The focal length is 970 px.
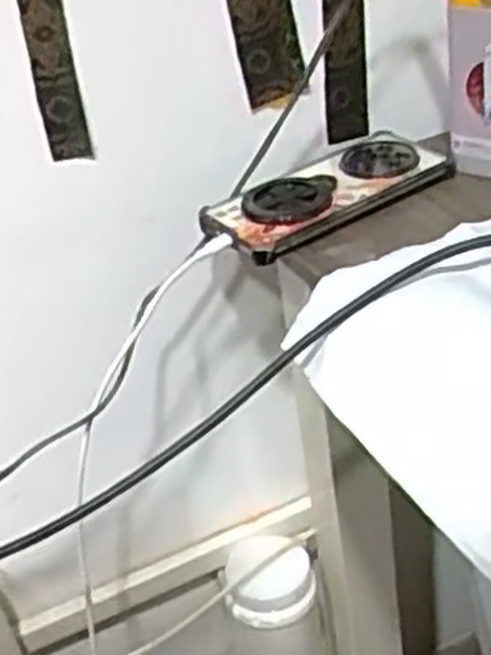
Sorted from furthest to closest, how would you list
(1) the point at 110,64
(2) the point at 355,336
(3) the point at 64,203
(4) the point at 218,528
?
1. (4) the point at 218,528
2. (3) the point at 64,203
3. (1) the point at 110,64
4. (2) the point at 355,336

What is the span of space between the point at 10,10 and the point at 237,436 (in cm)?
36.5

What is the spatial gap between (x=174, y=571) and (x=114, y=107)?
0.408m

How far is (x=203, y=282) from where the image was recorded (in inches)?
27.64

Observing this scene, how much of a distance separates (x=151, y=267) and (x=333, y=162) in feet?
0.509

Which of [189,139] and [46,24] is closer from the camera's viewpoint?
[46,24]

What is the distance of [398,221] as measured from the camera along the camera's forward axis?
0.627m

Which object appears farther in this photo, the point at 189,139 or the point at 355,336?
the point at 189,139

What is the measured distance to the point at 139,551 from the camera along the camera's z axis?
0.811 metres

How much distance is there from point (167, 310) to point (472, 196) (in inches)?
8.89

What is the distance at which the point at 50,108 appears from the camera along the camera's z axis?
608 millimetres

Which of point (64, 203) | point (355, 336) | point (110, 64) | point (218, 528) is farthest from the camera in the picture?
point (218, 528)

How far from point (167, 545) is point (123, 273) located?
24.6 cm

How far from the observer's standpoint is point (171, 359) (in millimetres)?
740

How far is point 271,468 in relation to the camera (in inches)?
32.51

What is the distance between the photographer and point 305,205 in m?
0.626

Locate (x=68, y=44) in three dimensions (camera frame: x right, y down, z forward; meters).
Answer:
(-0.107, -0.172, 0.596)

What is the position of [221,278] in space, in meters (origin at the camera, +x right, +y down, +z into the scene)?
(-0.018, -0.036, 0.719)

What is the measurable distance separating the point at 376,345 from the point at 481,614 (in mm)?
375

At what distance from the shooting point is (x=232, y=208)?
0.635 m

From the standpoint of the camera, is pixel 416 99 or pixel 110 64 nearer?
pixel 110 64

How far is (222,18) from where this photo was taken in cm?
62.8

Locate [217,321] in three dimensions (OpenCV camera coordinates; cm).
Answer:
(-2.2, -0.5, 75.3)
